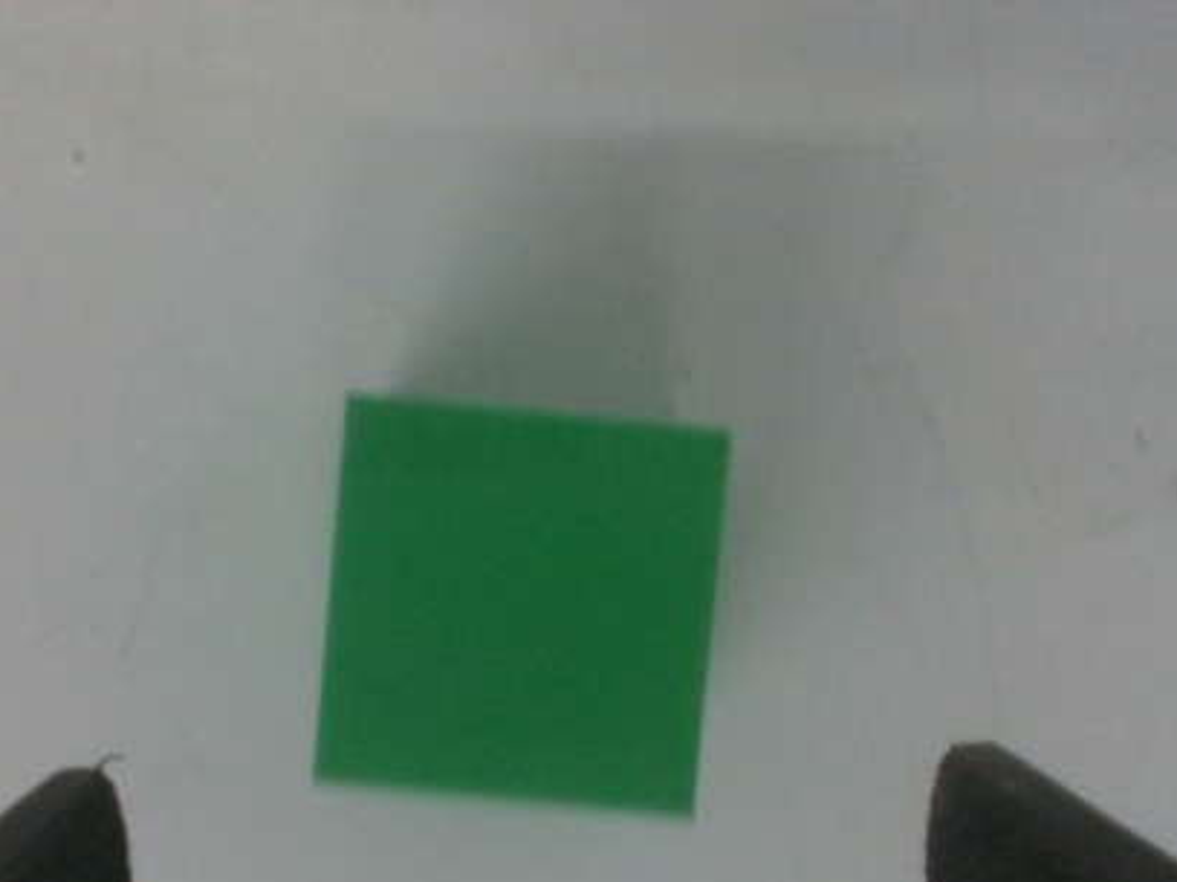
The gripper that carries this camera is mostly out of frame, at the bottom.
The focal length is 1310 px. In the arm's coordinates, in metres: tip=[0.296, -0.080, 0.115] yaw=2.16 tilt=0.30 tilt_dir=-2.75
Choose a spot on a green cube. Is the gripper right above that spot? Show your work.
Green cube: at (527, 605)
Going straight down, the gripper lands at: (492, 731)
Error right in the picture ≈ 0.005 m
Error up in the picture ≈ 0.016 m
Picture right, in the arm's axes = (cos(yaw), sin(yaw)) = (cos(2.16), sin(2.16)) = (-0.556, 0.831)
Picture up, in the arm's axes = (-sin(yaw), cos(yaw)) = (-0.831, -0.556)
Move = error right * picture right + error up * picture up = 0.005 * (-0.556, 0.831) + 0.016 * (-0.831, -0.556) = (-0.016, -0.005) m
Target = tip + move = (0.296, -0.080) + (-0.016, -0.005) = (0.280, -0.085) m
Length of the move = sqrt((-0.016)^2 + (-0.005)^2) = 0.017 m
Lined up (within 0.02 m)? 0.017 < 0.02, so yes
